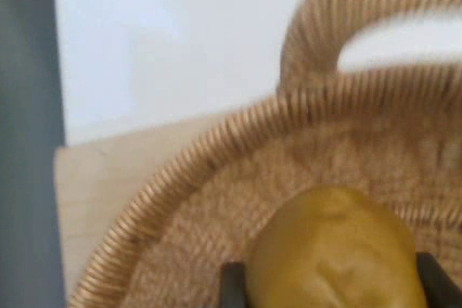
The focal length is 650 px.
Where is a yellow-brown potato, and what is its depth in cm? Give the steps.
Position in the image: (335, 294)
Endpoints: (251, 305), (419, 281)
Span in the image = √((419 − 251)² + (305 − 281)²) = 170 px
Real span ≈ 4.0 cm
Distance from the camera = focal length × real span / span in the image = 650 × 4.0 / 170 = 15.3 cm
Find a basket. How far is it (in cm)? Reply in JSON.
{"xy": [447, 142], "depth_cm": 25.7}
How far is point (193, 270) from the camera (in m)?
0.281
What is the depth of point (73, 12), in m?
0.363
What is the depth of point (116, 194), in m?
0.331
